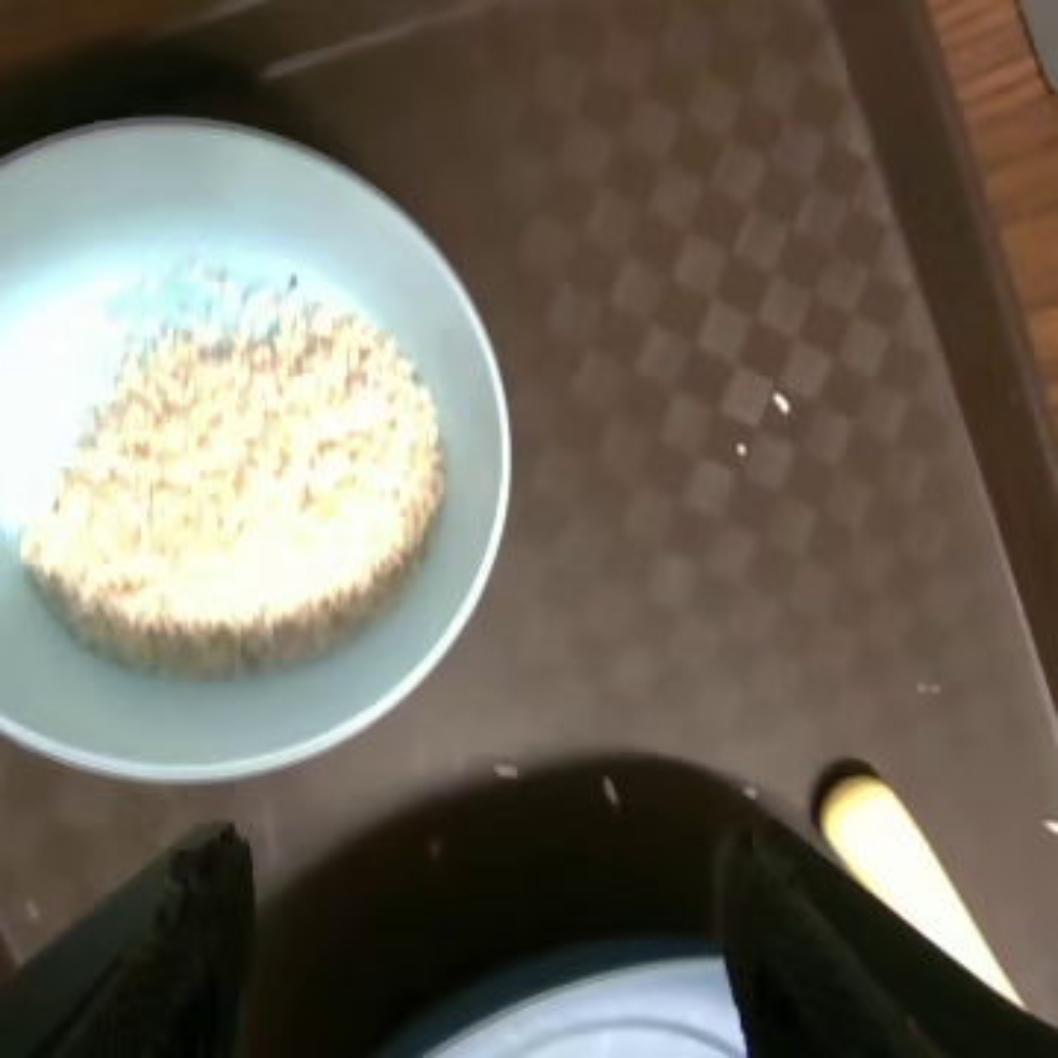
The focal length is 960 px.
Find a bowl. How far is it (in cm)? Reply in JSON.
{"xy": [127, 204], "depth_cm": 18.8}
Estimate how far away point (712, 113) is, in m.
0.236
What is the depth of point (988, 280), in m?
0.247
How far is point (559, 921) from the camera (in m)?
0.244
